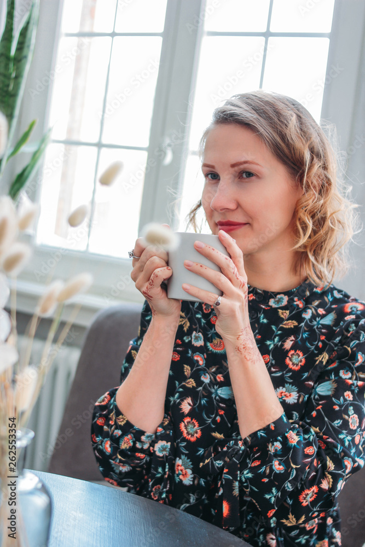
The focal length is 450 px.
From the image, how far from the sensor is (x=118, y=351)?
131 centimetres

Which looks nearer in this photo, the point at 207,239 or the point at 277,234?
the point at 207,239

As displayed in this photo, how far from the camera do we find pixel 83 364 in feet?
4.30

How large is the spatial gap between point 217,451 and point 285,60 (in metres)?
1.27

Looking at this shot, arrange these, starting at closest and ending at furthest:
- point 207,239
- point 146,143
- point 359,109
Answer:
point 207,239 → point 359,109 → point 146,143

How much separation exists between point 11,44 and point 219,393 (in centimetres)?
71

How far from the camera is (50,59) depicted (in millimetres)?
1939

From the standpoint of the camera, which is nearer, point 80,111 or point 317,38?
point 317,38

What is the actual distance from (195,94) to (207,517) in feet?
4.53

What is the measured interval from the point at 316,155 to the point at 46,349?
0.82 m

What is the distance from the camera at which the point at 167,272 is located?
0.74m

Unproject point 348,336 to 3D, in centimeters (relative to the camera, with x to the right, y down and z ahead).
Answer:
(33, 13, 91)

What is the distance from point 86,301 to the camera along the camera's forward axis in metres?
1.66

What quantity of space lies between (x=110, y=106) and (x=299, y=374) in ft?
4.52

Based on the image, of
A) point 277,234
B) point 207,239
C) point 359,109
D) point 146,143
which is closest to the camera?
point 207,239

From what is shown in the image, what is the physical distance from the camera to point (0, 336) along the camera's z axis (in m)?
0.35

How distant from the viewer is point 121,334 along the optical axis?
4.30ft

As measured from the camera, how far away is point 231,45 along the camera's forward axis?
1619mm

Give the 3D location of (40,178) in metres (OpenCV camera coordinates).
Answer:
(-0.61, -0.41, 1.94)

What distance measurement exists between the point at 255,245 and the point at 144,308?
310mm

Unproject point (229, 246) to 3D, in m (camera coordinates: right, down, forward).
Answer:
(0.08, -0.04, 0.74)

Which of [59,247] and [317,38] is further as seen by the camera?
[59,247]

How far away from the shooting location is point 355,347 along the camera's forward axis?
0.88m
